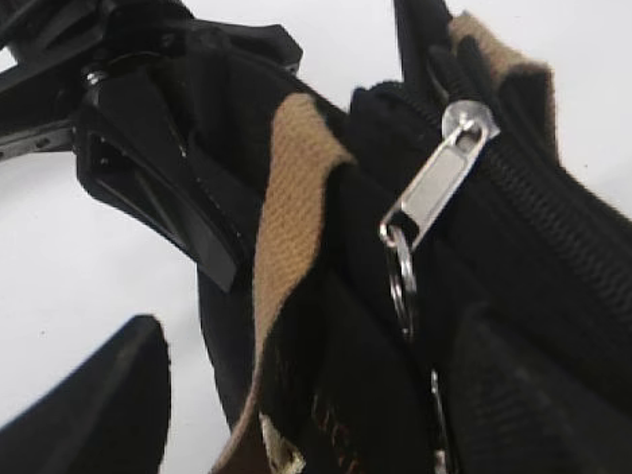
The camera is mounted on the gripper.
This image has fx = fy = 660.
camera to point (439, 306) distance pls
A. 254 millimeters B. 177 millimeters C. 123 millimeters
C
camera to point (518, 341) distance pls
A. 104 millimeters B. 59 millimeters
A
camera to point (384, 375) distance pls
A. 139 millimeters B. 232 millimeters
A
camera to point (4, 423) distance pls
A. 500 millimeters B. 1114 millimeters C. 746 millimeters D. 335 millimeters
D
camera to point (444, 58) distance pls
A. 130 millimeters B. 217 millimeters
A
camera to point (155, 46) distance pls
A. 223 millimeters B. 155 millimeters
A
